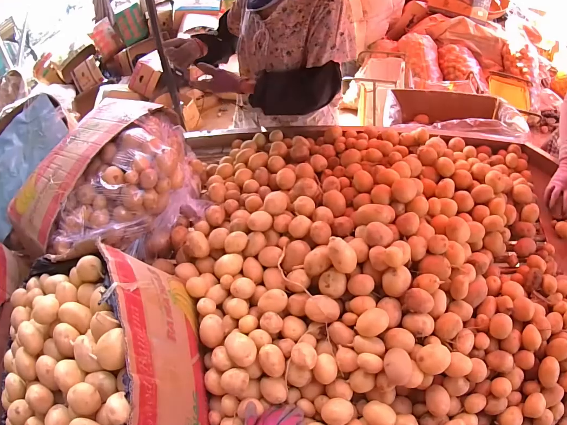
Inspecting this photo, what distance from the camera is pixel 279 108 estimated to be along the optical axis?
2.645 ft

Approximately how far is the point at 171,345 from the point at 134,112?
1.699ft

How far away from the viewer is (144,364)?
1.081 feet

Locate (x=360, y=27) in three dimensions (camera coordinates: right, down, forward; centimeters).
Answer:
(42.3, -120.5, 186.6)

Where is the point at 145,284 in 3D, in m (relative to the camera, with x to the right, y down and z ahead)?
(-0.199, 0.094, 0.434)

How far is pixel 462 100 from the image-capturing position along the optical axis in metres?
0.966

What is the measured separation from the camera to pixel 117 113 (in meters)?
0.689

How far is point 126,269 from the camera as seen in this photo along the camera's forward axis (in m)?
0.409

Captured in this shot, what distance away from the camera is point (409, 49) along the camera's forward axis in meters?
1.808

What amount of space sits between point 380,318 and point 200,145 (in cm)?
77.6

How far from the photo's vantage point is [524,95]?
1.124m

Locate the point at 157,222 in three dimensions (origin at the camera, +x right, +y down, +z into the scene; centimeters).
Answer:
(-27.3, 1.7, 67.9)

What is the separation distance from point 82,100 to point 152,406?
3000mm

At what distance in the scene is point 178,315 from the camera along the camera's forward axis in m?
0.478

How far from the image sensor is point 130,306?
1.190 feet

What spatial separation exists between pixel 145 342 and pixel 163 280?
0.507 ft

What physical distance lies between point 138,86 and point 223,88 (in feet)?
7.008
